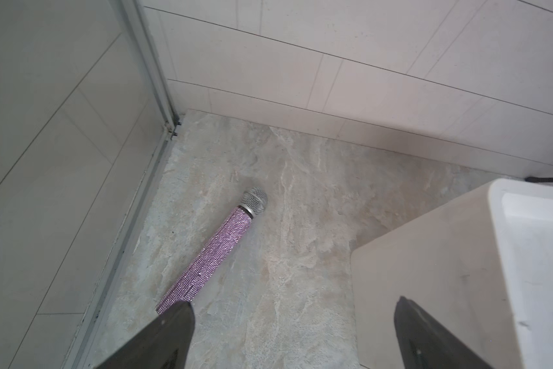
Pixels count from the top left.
Query: Give the depth of the purple microphone near (x=190, y=283) relative to the camera. (in inches)
Result: 12.7 inches
Query: Side offset from my fingertips to the purple microphone near (x=190, y=283)? (in inches)
Result: left 6.1 inches
